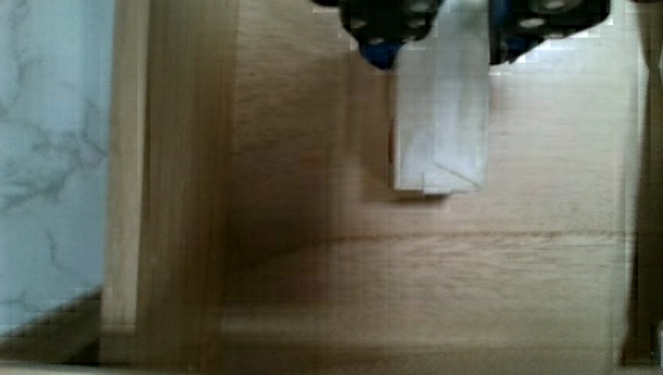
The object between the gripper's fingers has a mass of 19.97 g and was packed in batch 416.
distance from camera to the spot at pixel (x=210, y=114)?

16.3 centimetres

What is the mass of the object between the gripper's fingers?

19.97 g

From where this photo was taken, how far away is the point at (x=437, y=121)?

16.2 centimetres

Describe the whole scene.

Two gripper fingers reach in from the top edge, on either side of a pale, box-shaped object. Below it is the wooden inside of a drawer or box, and a surface with grey veins shows on the left. The picture is rather blurry.

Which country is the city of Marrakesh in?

Marrakesh is in Morocco.

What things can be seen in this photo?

A gripper, a pale box-shaped object, a wooden drawer or box, and a marble-patterned surface are in view.

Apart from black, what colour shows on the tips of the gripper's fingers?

Blue

